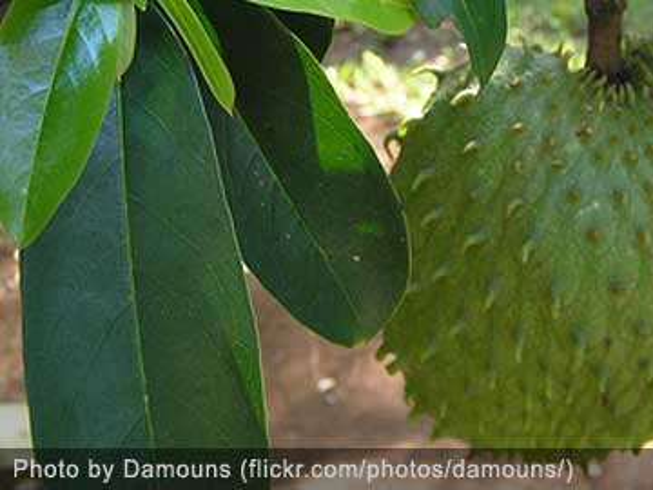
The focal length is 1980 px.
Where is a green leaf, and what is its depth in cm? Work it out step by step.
Position in the image: (142, 282)
Edge pixels: (138, 445), (153, 9)
Span in pixels = √((153 - 138)² + (445 - 9)²) = 436 px
Actual span ≈ 13.2 cm
Depth = focal length · actual span / span in pixels = 1980 · 13.2 / 436 = 59.9 cm
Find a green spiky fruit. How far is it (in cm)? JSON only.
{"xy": [588, 247], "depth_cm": 74.5}
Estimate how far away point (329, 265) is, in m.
0.68
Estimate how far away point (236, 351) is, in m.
0.61
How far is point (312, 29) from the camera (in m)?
0.70
